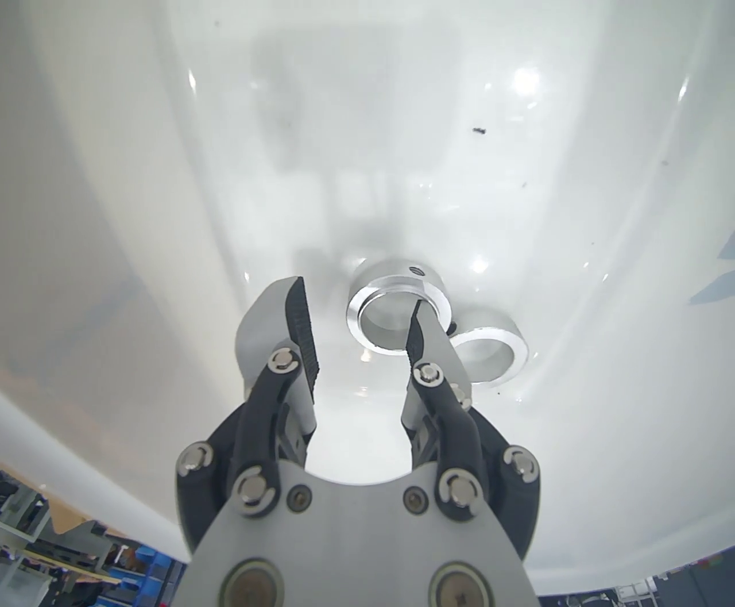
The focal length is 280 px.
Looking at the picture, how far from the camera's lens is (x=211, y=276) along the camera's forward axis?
0.452ft

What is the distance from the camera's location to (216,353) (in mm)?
173

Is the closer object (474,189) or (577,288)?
(474,189)

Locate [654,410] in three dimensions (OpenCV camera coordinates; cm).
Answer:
(22.6, 7.9, 19.1)

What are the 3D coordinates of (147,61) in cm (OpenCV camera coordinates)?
(-7.2, -8.4, 8.5)

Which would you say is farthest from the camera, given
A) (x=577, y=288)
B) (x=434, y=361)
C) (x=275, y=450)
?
(x=577, y=288)

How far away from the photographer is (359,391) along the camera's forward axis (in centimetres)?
18.5

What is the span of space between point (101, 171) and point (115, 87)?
3.5 centimetres

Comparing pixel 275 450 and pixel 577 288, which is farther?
pixel 577 288

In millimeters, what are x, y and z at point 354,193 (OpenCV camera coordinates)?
(-2, -45, 108)

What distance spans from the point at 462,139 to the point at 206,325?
0.517ft

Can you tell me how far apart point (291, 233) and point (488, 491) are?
0.113 metres

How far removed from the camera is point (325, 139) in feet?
0.319

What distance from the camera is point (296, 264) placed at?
13.0 cm

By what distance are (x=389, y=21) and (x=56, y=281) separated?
0.151 metres

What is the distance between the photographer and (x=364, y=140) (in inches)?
3.80

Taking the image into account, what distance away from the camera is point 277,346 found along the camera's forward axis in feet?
0.300

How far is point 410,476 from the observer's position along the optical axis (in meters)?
0.062

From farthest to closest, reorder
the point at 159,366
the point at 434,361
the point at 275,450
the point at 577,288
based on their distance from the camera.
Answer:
the point at 159,366 → the point at 577,288 → the point at 434,361 → the point at 275,450

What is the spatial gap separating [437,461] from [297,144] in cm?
11.1

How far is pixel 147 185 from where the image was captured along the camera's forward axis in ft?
0.366

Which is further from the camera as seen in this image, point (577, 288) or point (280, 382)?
point (577, 288)
